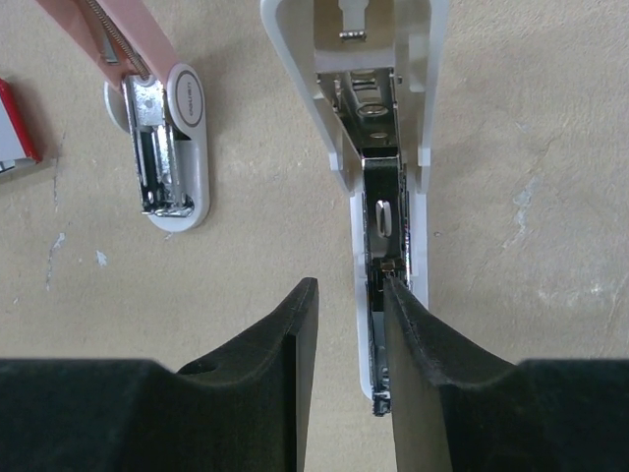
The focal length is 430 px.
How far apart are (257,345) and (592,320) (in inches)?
5.80

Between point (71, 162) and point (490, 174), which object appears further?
point (71, 162)

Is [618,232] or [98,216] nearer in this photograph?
[618,232]

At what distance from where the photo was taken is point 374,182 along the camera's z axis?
13.0 centimetres

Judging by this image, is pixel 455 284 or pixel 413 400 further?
pixel 455 284

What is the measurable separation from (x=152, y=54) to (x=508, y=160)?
13.4 cm

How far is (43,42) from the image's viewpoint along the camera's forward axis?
0.193 meters

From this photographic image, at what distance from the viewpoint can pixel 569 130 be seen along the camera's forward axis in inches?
6.07

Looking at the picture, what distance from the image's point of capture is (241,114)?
0.180 metres

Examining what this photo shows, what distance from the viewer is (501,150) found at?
16.1cm

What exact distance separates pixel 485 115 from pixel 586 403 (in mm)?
150

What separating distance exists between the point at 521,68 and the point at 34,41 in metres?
0.201

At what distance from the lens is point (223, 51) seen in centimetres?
17.7

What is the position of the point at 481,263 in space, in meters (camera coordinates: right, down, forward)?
(0.069, 0.011, 0.170)

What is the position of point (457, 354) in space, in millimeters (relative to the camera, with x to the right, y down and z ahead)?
(27, 23, 79)

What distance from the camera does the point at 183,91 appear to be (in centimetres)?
16.6

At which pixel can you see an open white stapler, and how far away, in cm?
(384,210), 13.5 cm

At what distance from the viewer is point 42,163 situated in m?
0.204
